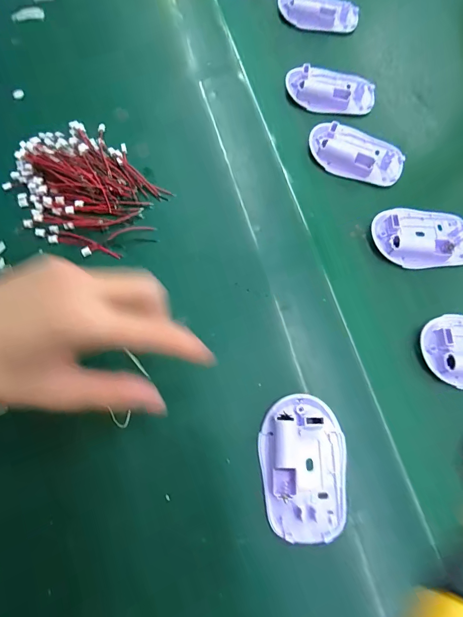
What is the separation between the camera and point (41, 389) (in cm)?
20.2

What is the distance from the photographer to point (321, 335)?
13.34 inches

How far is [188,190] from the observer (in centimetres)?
35.4

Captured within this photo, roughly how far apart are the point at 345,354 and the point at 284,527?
15.2 cm

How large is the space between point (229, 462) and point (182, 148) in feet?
0.972

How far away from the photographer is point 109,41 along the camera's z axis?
40.0 cm

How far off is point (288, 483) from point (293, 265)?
18.0 centimetres

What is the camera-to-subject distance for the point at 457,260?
0.336 meters

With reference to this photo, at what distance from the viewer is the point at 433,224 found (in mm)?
350

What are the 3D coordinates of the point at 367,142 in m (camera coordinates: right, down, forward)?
(0.141, -0.172, 0.382)

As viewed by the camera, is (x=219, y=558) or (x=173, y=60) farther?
(x=173, y=60)

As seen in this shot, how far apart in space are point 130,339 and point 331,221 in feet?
0.769

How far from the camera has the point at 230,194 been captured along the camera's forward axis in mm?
348

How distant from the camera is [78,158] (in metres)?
0.347

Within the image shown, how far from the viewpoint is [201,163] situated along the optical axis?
363mm

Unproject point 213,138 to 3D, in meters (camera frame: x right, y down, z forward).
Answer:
(-0.018, -0.171, 0.372)

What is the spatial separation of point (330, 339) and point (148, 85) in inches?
12.81

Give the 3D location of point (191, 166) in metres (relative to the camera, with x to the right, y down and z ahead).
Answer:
(-0.040, -0.140, 0.362)

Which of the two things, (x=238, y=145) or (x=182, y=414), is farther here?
(x=238, y=145)

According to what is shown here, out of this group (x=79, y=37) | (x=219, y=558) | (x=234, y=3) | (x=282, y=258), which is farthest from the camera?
(x=234, y=3)

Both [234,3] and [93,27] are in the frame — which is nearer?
[93,27]

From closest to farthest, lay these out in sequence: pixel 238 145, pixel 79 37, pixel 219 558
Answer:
pixel 219 558
pixel 238 145
pixel 79 37

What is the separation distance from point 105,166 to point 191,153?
0.276 feet
